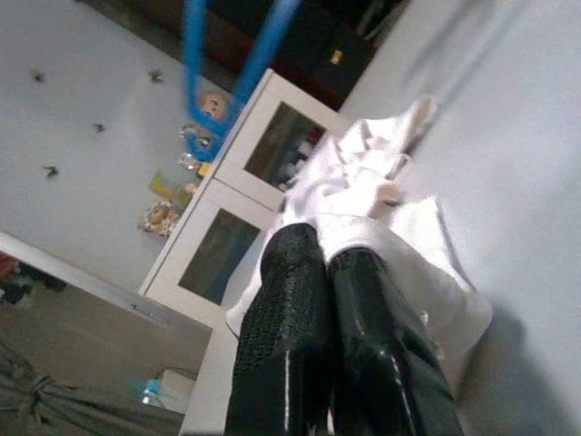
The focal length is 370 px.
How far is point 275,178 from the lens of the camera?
1127mm

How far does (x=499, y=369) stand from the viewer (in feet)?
0.359

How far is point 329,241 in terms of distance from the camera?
0.277ft

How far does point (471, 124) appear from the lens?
20.5 centimetres

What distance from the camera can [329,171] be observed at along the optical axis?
361mm

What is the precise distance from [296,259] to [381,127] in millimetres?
312

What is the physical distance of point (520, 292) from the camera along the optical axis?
0.385 feet

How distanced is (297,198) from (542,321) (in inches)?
8.65

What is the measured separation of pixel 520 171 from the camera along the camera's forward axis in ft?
0.487

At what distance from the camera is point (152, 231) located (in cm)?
129.7

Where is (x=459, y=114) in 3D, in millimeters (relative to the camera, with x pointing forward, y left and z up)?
(226, -103, 64)

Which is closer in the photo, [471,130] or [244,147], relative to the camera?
[471,130]

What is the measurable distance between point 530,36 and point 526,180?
108 millimetres

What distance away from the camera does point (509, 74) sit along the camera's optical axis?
0.647ft

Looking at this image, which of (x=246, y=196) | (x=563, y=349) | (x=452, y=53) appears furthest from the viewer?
(x=246, y=196)

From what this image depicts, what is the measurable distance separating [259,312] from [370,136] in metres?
0.333

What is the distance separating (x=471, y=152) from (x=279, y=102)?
0.964 metres

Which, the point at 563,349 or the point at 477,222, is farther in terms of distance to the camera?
the point at 477,222

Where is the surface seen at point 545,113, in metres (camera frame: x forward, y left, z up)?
(0.154, -0.106, 0.044)

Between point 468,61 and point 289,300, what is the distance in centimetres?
26.2

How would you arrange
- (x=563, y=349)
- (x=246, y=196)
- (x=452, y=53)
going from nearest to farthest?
(x=563, y=349) → (x=452, y=53) → (x=246, y=196)

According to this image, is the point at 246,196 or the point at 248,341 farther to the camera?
the point at 246,196

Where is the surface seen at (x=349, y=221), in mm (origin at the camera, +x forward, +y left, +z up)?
(90, -14, -1)
